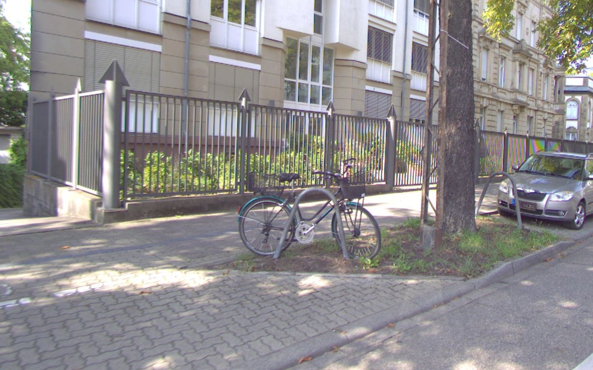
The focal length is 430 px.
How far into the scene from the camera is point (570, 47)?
612 inches

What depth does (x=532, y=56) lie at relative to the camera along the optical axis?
33089 millimetres

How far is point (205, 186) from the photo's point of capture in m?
10.1

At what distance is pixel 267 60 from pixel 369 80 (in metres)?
5.98

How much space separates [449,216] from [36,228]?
5865mm

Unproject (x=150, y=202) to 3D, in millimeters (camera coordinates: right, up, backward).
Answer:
(-2397, -265, -7399)

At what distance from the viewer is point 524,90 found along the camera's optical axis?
103ft

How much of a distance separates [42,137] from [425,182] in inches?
353

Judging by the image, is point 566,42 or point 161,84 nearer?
point 161,84

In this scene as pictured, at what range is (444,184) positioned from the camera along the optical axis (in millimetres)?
6314

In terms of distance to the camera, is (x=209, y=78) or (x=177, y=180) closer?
(x=177, y=180)

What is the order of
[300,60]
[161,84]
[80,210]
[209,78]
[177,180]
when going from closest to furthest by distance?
[80,210] → [177,180] → [161,84] → [209,78] → [300,60]

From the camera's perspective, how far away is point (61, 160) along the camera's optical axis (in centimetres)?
928

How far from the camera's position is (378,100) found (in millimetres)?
20581

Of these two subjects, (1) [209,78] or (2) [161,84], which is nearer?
(2) [161,84]

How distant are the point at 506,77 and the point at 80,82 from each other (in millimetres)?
30212

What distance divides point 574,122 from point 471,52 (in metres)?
49.2

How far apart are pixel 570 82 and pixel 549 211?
46114mm

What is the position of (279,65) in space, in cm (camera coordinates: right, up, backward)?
(-62, 440, -1633)

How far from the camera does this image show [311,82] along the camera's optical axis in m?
18.3

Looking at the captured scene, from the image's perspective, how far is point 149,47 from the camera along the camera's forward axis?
13.1 meters

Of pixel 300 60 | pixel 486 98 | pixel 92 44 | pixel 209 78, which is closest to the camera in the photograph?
pixel 92 44

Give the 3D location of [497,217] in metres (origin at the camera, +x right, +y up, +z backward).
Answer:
(3.90, -0.62, -8.16)
